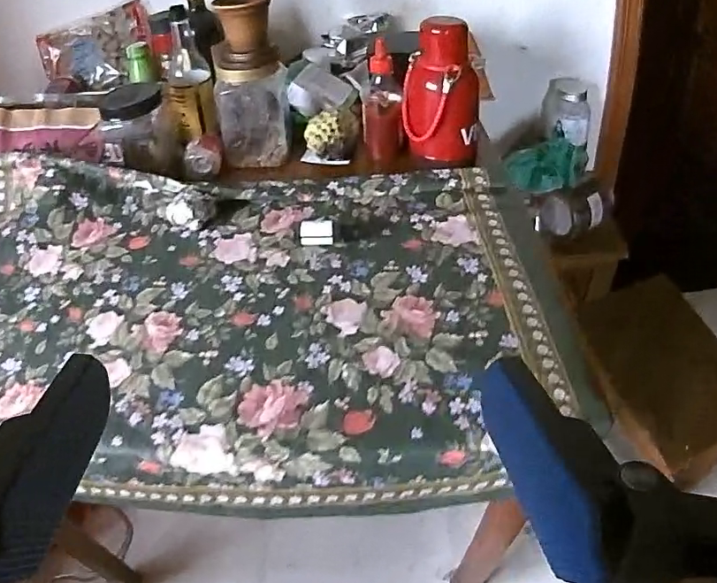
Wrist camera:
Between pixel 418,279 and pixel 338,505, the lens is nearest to pixel 338,505.
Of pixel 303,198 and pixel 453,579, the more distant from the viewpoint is pixel 453,579.
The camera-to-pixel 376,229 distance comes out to 63.9 centimetres.
